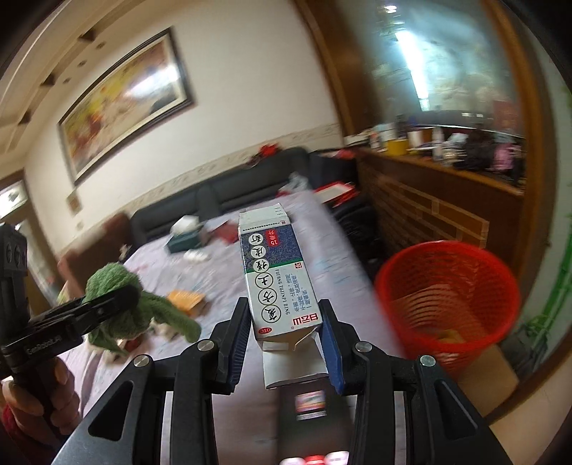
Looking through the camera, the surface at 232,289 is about 43 centimetres away.
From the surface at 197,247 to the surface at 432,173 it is 77 centimetres.
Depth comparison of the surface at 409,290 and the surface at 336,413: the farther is the surface at 409,290.
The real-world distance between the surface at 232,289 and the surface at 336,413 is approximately 31 centimetres.
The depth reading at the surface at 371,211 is 115 centimetres.
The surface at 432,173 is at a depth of 52 centimetres.
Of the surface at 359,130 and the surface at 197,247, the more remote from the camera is the surface at 359,130.
